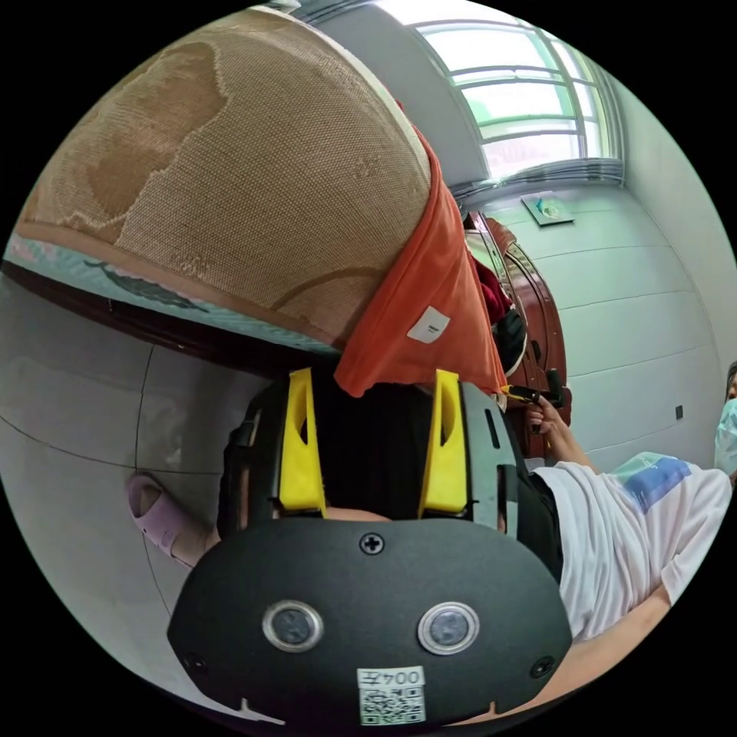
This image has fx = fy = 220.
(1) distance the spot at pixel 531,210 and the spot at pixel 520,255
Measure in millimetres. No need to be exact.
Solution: roughly 847 mm
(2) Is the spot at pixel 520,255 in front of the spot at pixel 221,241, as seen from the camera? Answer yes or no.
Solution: no
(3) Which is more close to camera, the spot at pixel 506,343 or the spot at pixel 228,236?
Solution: the spot at pixel 228,236
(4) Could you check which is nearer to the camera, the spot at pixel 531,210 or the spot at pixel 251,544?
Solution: the spot at pixel 251,544
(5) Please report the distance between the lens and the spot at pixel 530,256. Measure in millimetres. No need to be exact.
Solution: roughly 1742 mm
